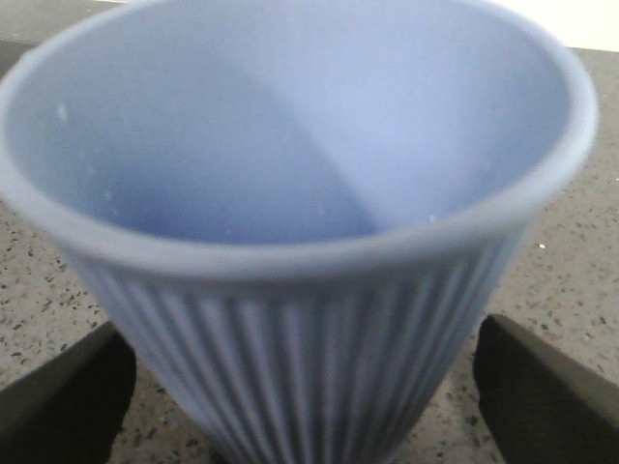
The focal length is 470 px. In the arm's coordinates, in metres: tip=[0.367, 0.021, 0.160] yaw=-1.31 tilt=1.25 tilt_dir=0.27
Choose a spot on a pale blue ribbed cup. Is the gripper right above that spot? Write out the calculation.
Pale blue ribbed cup: pixel (291, 190)
Spot straight below the gripper: (322, 423)
Error right in the picture ≈ -0.005 m
Error up in the picture ≈ 0.033 m
Picture right, in the arm's axes = (cos(yaw), sin(yaw)) = (cos(-1.31), sin(-1.31)) = (0.258, -0.966)
Picture up, in the arm's axes = (-sin(yaw), cos(yaw)) = (0.966, 0.258)
Move = error right × picture right + error up × picture up = -0.005 × (0.258, -0.966) + 0.033 × (0.966, 0.258) = (0.031, 0.013) m
Target = tip + move = (0.367, 0.021) + (0.031, 0.013) = (0.398, 0.034) m
Length of the move = √(0.031² + 0.013²) = 0.034 m
Lined up (within 0.02 m)? 0.034 ≥ 0.02, so no
